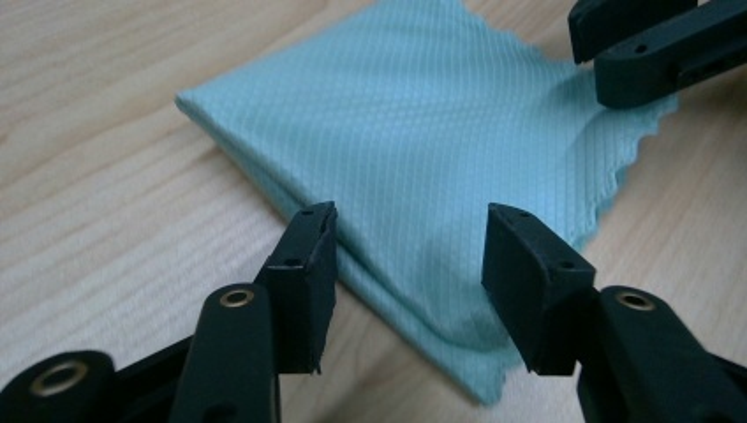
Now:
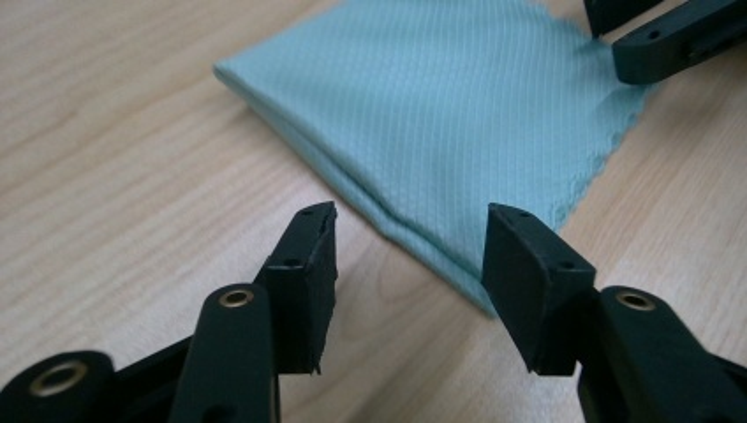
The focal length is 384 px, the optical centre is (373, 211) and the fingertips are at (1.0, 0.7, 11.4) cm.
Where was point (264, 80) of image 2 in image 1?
[235, 118]
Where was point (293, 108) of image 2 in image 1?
[268, 153]
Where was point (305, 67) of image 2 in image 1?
[284, 103]
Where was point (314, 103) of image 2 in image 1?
[293, 146]
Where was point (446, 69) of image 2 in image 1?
[441, 109]
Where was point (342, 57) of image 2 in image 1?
[327, 92]
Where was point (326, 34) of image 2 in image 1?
[309, 64]
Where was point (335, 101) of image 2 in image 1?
[317, 145]
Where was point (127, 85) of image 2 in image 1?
[73, 108]
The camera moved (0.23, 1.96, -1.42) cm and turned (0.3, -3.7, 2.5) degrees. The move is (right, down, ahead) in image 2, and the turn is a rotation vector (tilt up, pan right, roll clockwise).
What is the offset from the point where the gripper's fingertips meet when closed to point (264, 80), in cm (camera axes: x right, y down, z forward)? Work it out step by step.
In image 1: (235, 118)
Lens distortion: small
Corrected for the turn = (235, 118) rotated by (-0.3, 3.7, -2.5) degrees = (259, 127)
Shift in y = 127 - 80 = 47 px
Pixels from centre = 127 - 211 = -84 px
Depth = (focal length * move down - pixels from centre * move ahead) / shift = (384 * 1.96 - (-84) * (-1.42)) / 47 = (752.64 - 119.28) / 47 = 633.36 / 47 = 13.5 cm
Right of the camera = (x - centre x) * depth / focal length = (264 - 373) * 13.5 / 384 = -3.8 cm
Down from the camera = (y - centre y) * depth / focal length = (80 - 211) * 13.5 / 384 = -4.6 cm
Offset = (right, down, depth) - fingertips = (-3.8, -4.6, 13.5) - (1.0, 0.7, 11.4) = (-4.8, -5.3, 2.1) cm
If I closed now, would that point be between the fingertips? no
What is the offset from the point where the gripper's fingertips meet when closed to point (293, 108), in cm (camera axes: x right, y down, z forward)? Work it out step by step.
In image 1: (268, 153)
Lens distortion: small
Corrected for the turn = (268, 153) rotated by (-0.3, 3.7, -2.5) degrees = (292, 160)
Shift in y = 160 - 108 = 52 px
Pixels from centre = 160 - 211 = -51 px
Depth = (focal length * move down - pixels from centre * move ahead) / shift = (384 * 1.96 - (-51) * (-1.42)) / 52 = (752.64 - 72.42) / 52 = 680.22 / 52 = 13.1 cm
Right of the camera = (x - centre x) * depth / focal length = (293 - 373) * 13.1 / 384 = -2.7 cm
Down from the camera = (y - centre y) * depth / focal length = (108 - 211) * 13.1 / 384 = -3.5 cm
Offset = (right, down, depth) - fingertips = (-2.7, -3.5, 13.1) - (1.0, 0.7, 11.4) = (-3.7, -4.2, 1.7) cm
If I closed now, would that point be between the fingertips? no
